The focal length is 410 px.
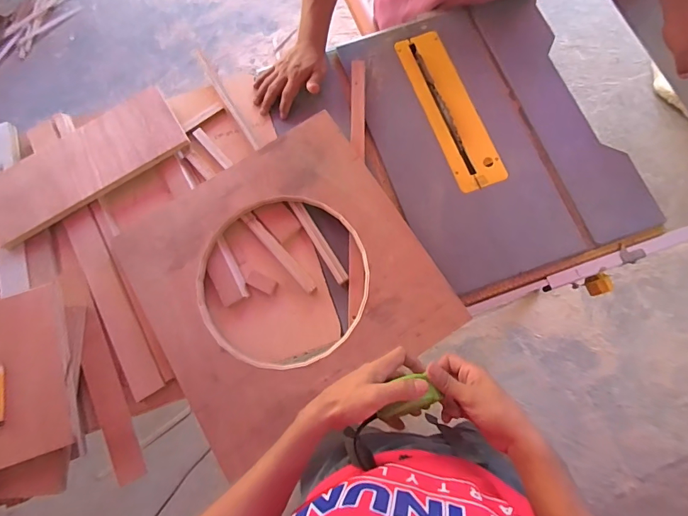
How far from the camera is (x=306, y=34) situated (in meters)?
0.764

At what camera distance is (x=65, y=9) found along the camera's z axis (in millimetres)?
1948

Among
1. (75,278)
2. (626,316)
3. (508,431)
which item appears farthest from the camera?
(626,316)

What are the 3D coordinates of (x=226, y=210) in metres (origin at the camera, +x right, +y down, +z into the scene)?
(-0.206, -0.085, 0.708)

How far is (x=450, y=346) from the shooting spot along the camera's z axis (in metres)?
1.487

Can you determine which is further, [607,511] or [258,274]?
[607,511]

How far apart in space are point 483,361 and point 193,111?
1243 mm

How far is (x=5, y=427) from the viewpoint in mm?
629

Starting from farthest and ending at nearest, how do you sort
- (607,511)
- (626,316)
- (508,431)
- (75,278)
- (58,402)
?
(626,316) → (607,511) → (75,278) → (58,402) → (508,431)

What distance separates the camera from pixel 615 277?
150.7cm

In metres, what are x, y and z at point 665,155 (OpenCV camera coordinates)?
(1.320, -0.424, 1.629)

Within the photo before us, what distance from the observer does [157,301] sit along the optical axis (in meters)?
0.687

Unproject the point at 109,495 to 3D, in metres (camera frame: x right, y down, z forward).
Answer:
(-0.759, 0.764, 1.384)

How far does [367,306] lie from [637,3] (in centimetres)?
81.8

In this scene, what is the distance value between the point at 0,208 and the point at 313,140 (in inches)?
23.41

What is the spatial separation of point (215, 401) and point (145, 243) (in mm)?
293

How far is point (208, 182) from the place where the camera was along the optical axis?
0.725 metres

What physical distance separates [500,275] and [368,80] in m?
0.457

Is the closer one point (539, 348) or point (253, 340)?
point (253, 340)

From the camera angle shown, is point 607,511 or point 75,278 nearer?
point 75,278

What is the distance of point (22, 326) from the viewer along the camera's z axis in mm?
665

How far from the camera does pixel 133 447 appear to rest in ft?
2.245

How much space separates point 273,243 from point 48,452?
1.500 feet
